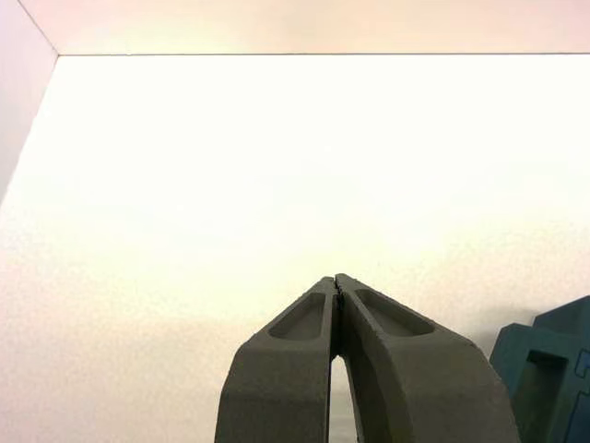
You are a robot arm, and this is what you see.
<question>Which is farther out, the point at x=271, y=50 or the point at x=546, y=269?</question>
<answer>The point at x=271, y=50.</answer>
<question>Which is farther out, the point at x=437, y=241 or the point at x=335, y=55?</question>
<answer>The point at x=335, y=55.</answer>
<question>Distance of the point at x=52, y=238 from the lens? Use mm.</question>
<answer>It's roughly 407 millimetres from the lens.</answer>
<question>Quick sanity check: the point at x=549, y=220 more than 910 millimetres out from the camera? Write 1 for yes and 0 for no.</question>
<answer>0</answer>
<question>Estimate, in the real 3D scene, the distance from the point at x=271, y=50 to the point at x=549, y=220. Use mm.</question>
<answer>Straight line: 357 millimetres.</answer>
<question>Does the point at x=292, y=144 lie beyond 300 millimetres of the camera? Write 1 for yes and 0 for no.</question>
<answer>1</answer>
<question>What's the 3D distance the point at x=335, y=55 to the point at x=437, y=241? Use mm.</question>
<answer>258 millimetres or so.</answer>
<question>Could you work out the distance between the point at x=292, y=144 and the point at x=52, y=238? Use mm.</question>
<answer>About 262 millimetres.</answer>
